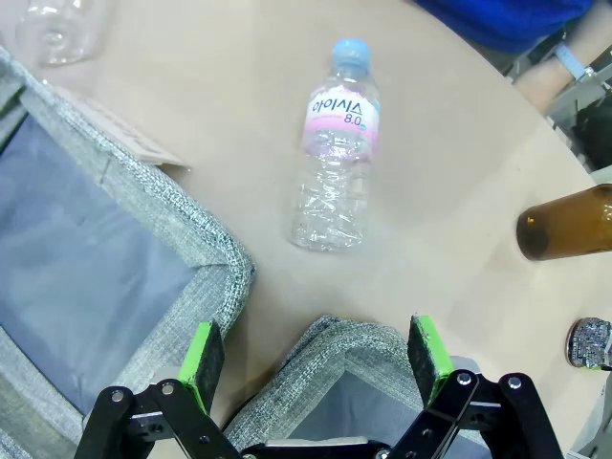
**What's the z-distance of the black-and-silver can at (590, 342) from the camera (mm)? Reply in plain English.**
Along the camera's viewing axis, the black-and-silver can at (590, 342) is 266 mm out.

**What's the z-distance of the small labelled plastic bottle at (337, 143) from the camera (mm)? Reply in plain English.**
Along the camera's viewing axis, the small labelled plastic bottle at (337, 143) is 228 mm out.

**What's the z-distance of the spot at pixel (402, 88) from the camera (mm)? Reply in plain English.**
Along the camera's viewing axis, the spot at pixel (402, 88) is 296 mm out.

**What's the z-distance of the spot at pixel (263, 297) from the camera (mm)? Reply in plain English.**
Along the camera's viewing axis, the spot at pixel (263, 297) is 255 mm out.

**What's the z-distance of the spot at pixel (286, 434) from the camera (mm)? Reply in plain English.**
Along the camera's viewing axis, the spot at pixel (286, 434) is 233 mm out.

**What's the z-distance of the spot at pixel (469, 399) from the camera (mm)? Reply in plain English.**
Along the camera's viewing axis, the spot at pixel (469, 399) is 86 mm out.

